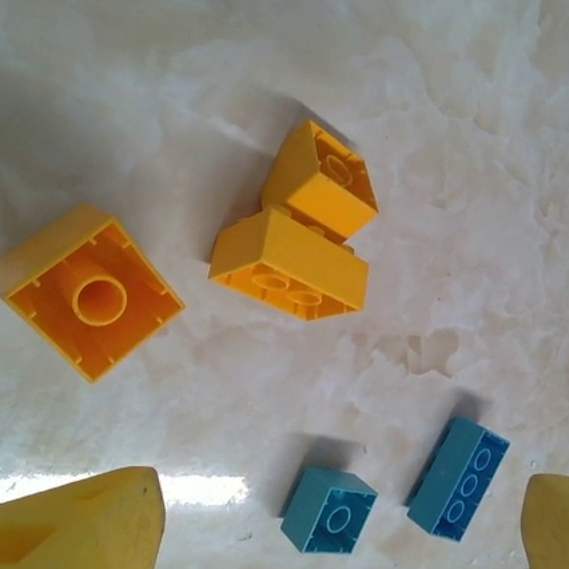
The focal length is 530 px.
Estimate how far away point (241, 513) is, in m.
0.230
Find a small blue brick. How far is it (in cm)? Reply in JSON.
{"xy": [469, 457], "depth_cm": 28.1}
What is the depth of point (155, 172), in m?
0.173
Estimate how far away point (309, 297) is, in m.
0.199
